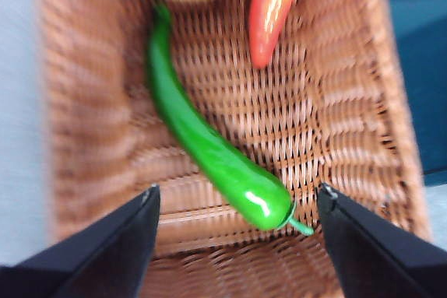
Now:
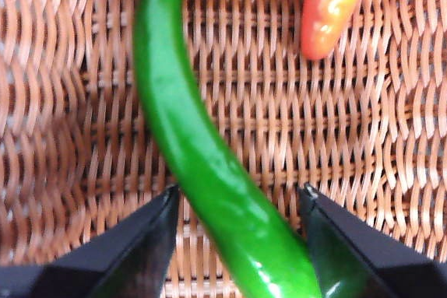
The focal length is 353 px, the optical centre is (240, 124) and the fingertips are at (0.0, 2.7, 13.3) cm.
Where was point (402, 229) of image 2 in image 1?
[328, 163]
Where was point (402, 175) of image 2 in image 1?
[323, 130]
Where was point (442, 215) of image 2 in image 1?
[347, 149]
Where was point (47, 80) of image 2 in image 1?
[106, 96]
